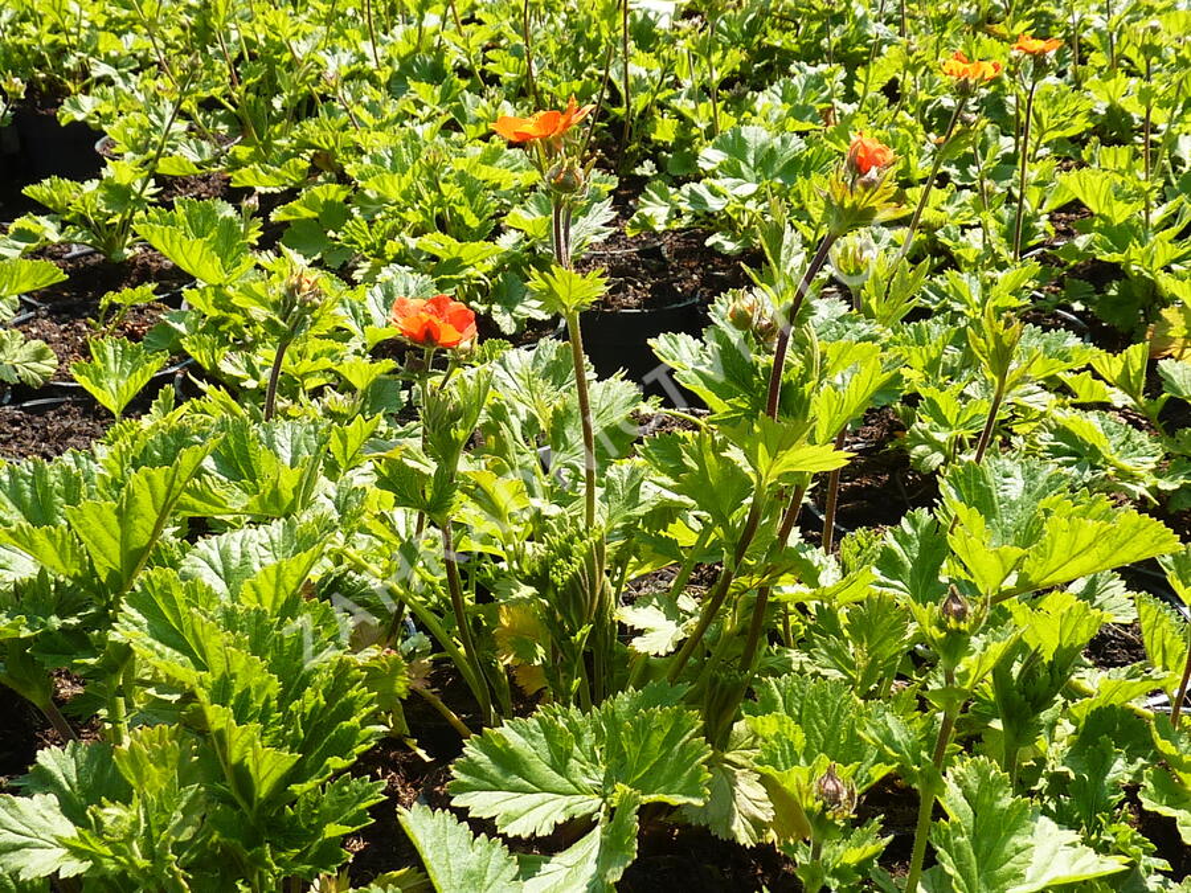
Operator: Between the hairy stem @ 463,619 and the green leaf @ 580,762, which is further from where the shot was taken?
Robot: The more distant is the hairy stem.
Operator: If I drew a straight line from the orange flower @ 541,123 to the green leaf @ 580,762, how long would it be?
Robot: That's roughly 25.4 cm.
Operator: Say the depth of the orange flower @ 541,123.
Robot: Somewhere near 65.1 cm.
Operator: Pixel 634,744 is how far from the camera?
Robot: Pixel 634,744 sits about 57.4 cm away.
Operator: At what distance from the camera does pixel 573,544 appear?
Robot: Somewhere near 63.9 cm.
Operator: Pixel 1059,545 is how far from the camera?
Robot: Looks like 57.2 cm.
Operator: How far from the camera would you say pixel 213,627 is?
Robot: 55.3 cm or so.
